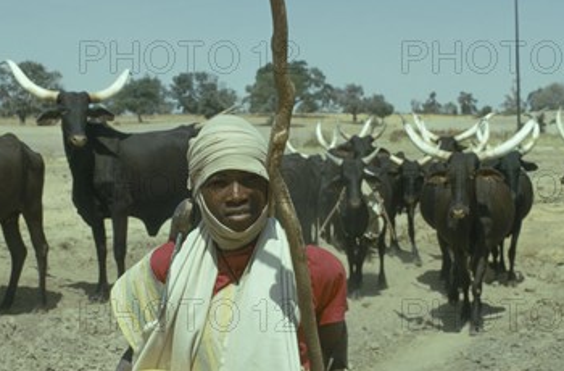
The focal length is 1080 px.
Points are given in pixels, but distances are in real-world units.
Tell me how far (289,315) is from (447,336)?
347 inches

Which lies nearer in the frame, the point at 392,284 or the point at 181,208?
the point at 181,208

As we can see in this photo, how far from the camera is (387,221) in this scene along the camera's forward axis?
14469mm

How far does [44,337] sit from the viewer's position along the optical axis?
9.36 meters

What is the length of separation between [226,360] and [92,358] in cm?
639

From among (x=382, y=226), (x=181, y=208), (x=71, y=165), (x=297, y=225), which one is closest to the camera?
(x=297, y=225)

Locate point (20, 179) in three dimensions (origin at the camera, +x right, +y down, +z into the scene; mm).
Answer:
(-2666, -59, 10940)

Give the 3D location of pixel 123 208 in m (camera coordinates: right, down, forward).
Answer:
(-1.66, 0.24, 11.30)

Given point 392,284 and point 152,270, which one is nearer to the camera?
point 152,270

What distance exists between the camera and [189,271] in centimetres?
314

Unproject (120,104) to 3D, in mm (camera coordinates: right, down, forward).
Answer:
(-7347, -3693, 49037)

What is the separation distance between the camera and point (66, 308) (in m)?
10.7

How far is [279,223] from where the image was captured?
126 inches

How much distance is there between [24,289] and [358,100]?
55227mm

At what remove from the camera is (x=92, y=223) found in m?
11.5

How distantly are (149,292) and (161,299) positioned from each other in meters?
0.11

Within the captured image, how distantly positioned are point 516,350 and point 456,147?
3.51m

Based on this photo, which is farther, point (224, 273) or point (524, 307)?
point (524, 307)

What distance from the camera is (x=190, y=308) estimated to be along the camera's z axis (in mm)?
3146

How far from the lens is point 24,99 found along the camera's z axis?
40131mm

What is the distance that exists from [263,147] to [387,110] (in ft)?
199

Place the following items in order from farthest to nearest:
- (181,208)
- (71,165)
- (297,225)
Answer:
(71,165) > (181,208) > (297,225)

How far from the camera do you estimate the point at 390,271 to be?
50.1ft
